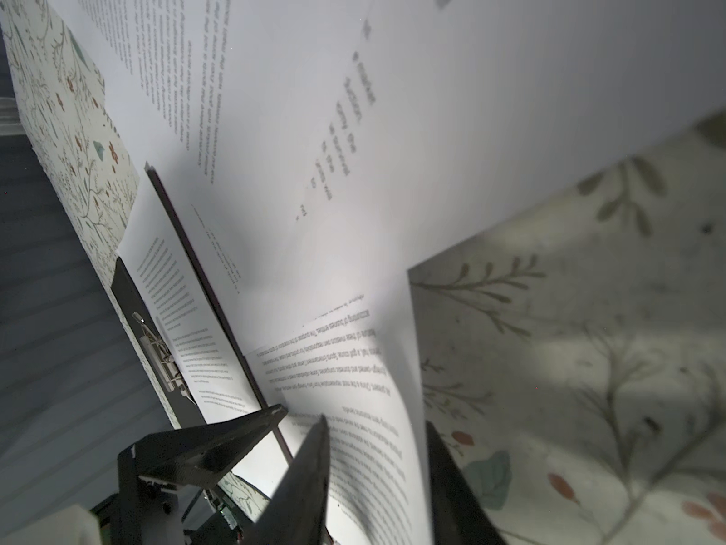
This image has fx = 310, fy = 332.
- the point at (563, 420) distance from lens (mm): 82
- proximity winner the point at (34, 358) vs the point at (520, 222): point at (520, 222)
- measured depth of the point at (183, 190) (mm): 197
